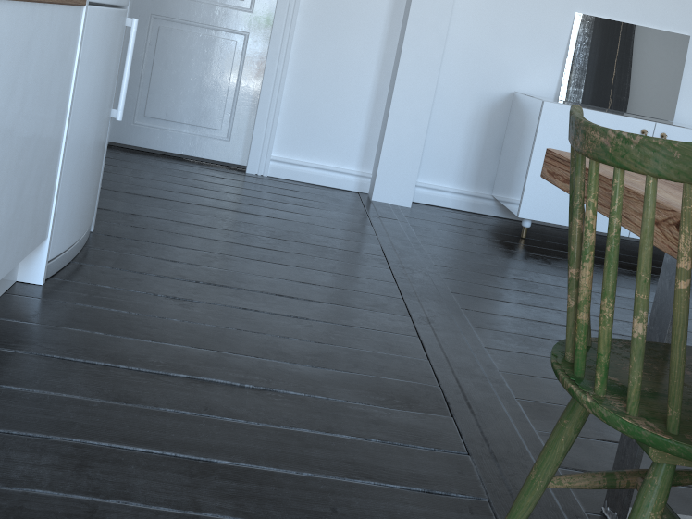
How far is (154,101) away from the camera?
4.50 m

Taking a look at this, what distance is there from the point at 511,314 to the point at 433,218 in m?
1.42

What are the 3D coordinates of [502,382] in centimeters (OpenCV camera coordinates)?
(44, 34, 236)

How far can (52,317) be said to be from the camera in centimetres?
218

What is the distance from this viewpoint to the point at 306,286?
2.84 metres

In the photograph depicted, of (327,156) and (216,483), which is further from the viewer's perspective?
(327,156)

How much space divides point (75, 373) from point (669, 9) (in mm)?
3946

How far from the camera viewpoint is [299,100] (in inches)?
177

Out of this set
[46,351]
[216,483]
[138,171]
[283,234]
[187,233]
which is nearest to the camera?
[216,483]

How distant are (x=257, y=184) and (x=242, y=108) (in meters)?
0.52

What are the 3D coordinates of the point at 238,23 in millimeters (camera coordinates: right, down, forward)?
(-603, -1305, 4404)

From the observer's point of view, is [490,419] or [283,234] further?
[283,234]

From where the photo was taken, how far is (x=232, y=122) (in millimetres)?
4567

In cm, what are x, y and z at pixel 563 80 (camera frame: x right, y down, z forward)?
(124, -101, 454)

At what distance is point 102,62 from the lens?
242cm

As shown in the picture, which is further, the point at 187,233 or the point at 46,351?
the point at 187,233

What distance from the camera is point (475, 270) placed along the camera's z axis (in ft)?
11.4

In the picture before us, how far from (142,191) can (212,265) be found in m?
0.98

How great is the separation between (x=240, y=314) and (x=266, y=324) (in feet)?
0.31

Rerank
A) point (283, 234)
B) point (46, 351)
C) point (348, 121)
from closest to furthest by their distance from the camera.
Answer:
1. point (46, 351)
2. point (283, 234)
3. point (348, 121)

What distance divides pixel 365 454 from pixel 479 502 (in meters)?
0.25

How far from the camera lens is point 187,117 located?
14.9ft

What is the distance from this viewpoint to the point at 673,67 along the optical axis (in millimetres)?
4572
